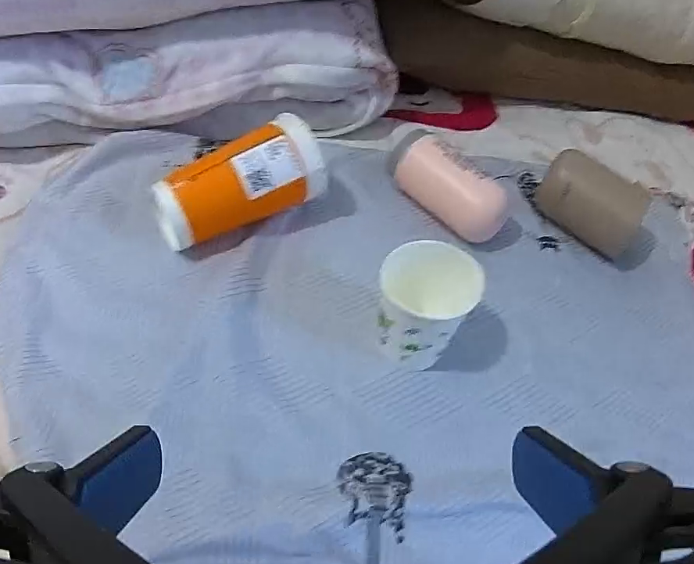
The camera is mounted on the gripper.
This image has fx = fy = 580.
> Is the separation between the spot at (272, 331) and the camera under 700 mm? (Y/N)
Y
> Tell me by how much the spot at (271, 108) is farther from the camera than the spot at (61, 539). Give it in mm.
505
> Using depth, how far is the spot at (326, 387) from the spot at (272, 331)? Give it in mm.
61
> Quick one: the spot at (326, 387) or the spot at (667, 220), which is farther out from the camera?
spot at (667, 220)
> From this vantage point, how far off is the spot at (1, 325)? Give it in mm.
403
> How far are the spot at (1, 325) and the spot at (667, 220) from each other? Give it in mm.
707
> does the spot at (252, 216) exceed 1000 mm in distance from the camera
(Y/N)
N
